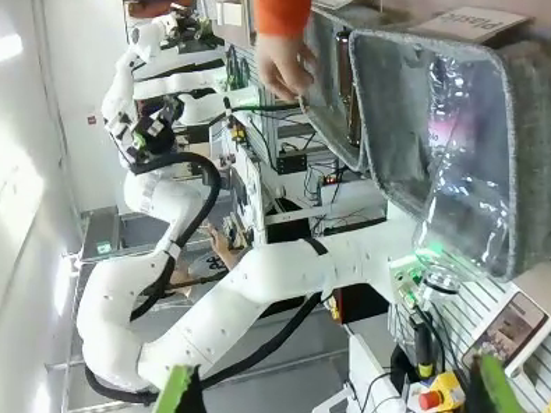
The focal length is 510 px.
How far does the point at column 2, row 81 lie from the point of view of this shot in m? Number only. 3.70
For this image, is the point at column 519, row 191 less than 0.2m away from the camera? No.
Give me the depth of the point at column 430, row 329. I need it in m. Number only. 1.00
